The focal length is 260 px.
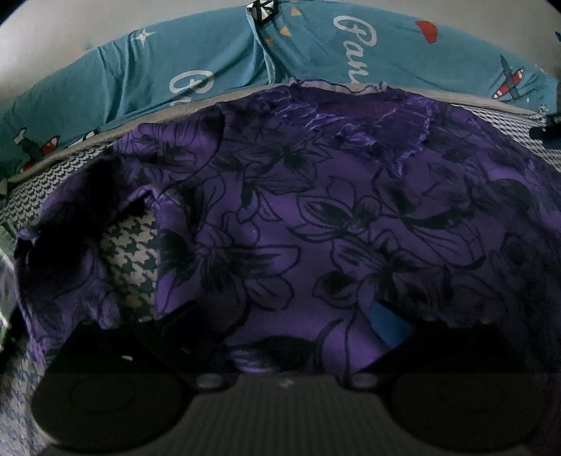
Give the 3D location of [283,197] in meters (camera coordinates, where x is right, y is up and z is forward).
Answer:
(-0.003, 0.038, 0.219)

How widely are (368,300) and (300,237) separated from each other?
2.71 inches

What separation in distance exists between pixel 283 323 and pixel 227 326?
3.5 cm

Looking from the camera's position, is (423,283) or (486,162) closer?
(423,283)

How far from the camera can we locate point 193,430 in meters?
0.04

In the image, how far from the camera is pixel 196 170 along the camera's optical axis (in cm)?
24.3

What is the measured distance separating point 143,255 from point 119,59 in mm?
365

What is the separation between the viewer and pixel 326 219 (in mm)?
205

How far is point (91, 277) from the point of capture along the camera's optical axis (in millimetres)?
177

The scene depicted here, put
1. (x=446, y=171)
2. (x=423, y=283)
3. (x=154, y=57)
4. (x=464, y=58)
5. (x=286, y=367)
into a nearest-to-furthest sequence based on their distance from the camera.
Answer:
1. (x=286, y=367)
2. (x=423, y=283)
3. (x=446, y=171)
4. (x=154, y=57)
5. (x=464, y=58)

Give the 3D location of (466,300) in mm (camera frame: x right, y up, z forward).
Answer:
(130, -42, 155)

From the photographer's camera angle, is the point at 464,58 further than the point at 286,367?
Yes

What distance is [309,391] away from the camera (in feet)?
0.18

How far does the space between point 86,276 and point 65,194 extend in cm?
8.7

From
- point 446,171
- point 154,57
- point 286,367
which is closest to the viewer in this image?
point 286,367

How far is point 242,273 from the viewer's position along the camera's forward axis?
0.18 m

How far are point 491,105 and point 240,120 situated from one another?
56.9cm

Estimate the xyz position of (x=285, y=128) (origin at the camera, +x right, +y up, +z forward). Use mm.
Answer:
(-2, 133, 286)

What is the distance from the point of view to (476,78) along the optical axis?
392 mm

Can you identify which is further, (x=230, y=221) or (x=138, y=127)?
(x=138, y=127)

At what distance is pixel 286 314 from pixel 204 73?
1.278ft

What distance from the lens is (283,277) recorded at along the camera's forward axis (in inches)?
6.96

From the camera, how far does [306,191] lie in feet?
0.73
